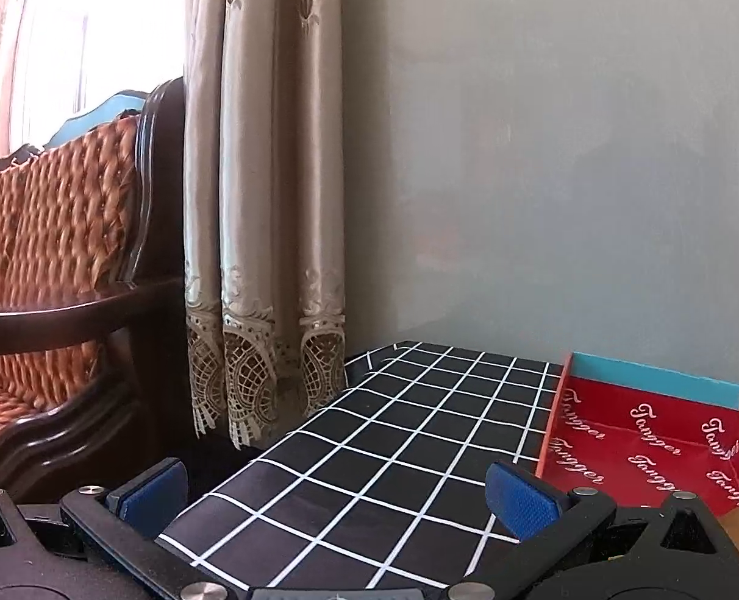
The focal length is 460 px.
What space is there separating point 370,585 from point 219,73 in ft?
1.798

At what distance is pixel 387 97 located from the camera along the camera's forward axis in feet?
1.876

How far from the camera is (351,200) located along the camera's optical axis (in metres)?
0.616

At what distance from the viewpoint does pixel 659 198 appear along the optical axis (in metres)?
0.447

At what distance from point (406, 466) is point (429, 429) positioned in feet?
0.196

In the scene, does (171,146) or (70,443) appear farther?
(171,146)

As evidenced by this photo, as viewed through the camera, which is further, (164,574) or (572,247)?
(572,247)

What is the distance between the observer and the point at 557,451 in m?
0.293

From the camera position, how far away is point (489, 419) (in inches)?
13.73

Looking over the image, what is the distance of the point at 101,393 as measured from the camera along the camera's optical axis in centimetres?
55.0

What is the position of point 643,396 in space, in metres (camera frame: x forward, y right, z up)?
(0.315, 0.224, -0.071)

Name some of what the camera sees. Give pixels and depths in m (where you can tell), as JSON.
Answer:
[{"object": "curtain", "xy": [266, 177], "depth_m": 0.514}, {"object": "wooden sofa", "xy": [3, 311]}, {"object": "box", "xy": [662, 421], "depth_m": 0.307}]

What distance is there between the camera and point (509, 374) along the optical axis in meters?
0.452

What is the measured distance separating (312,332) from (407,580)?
414mm

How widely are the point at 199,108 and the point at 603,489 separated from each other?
55.5 cm

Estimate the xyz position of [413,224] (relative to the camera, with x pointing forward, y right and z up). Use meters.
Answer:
(0.586, 0.057, 0.098)

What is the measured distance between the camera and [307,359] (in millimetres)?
580

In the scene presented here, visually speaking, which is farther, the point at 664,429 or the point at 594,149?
the point at 594,149
